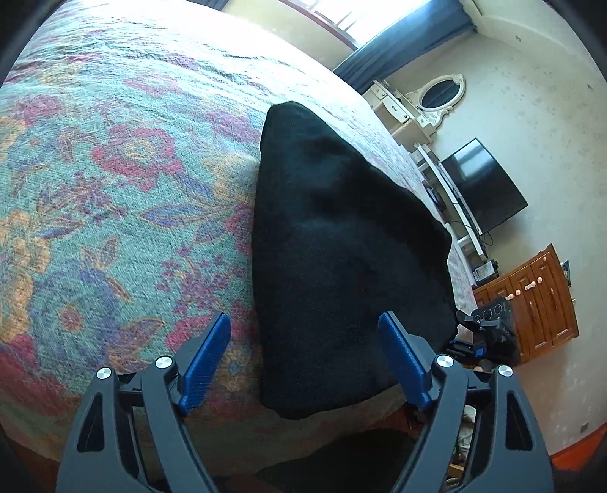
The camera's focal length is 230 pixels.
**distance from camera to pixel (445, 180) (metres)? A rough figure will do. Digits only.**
1.7

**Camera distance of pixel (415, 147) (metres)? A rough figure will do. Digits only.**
1.9

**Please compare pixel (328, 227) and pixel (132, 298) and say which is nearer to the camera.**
pixel (132, 298)

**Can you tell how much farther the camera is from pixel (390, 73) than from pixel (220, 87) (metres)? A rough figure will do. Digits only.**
2.1

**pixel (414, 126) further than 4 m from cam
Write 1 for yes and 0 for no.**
0

